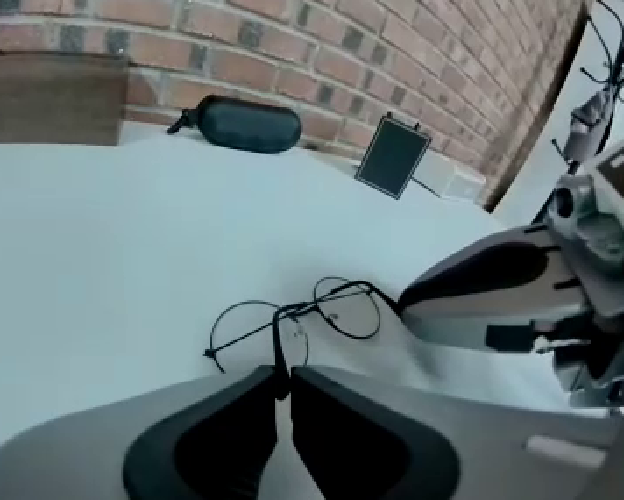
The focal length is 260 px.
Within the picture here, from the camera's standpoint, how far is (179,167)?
0.868 ft

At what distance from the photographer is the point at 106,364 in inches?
3.86

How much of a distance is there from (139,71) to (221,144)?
0.17 meters

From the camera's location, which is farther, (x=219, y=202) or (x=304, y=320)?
(x=219, y=202)

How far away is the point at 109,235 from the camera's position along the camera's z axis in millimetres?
154

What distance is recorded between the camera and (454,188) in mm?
623

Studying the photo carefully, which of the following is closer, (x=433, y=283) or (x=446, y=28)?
(x=433, y=283)

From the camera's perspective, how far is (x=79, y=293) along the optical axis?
11.5cm

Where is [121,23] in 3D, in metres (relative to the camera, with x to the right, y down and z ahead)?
(-0.252, -0.310, 0.234)

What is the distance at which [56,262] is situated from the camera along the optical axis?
12.0 cm

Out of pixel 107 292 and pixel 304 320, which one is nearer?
pixel 107 292

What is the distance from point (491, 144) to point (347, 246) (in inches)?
41.00

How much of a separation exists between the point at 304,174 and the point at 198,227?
222 mm

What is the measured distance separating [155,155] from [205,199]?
10.6cm

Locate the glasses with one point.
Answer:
(298, 316)

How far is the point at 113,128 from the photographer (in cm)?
23.3

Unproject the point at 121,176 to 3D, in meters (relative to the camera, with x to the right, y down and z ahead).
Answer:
(-0.182, -0.071, 0.211)

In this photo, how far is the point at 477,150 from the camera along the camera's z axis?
895 millimetres
